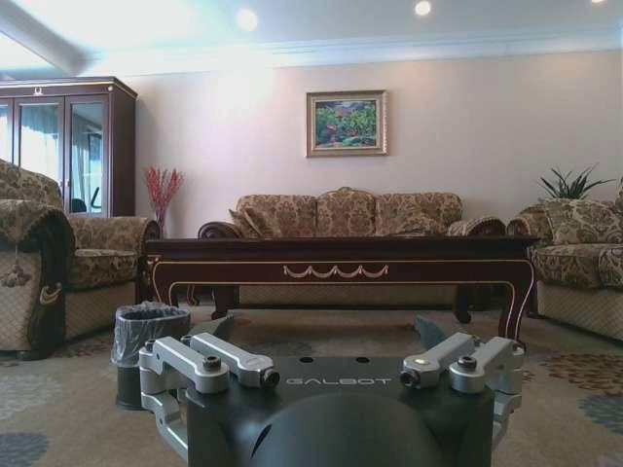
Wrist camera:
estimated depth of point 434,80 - 3.7 meters
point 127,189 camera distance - 3.8 meters
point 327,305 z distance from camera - 2.9 meters
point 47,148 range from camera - 3.7 meters
